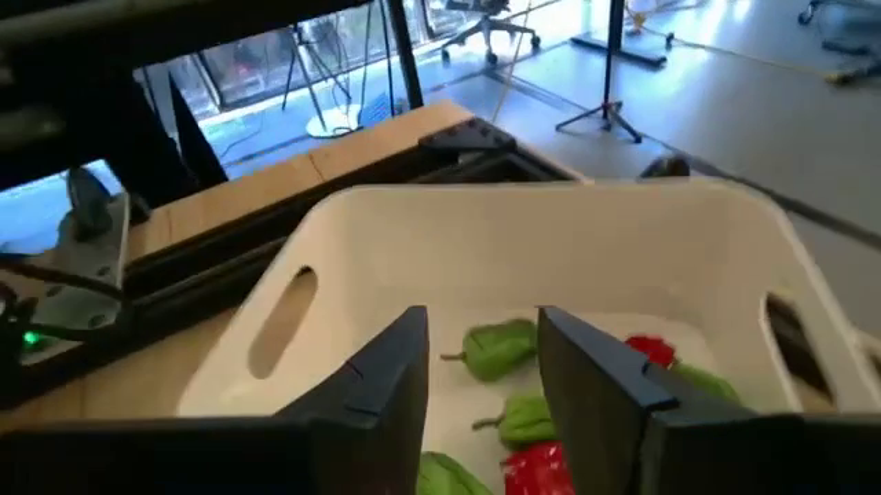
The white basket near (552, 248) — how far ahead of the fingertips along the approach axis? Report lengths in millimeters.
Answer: 100 millimetres.
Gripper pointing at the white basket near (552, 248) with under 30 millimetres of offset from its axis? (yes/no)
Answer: No.
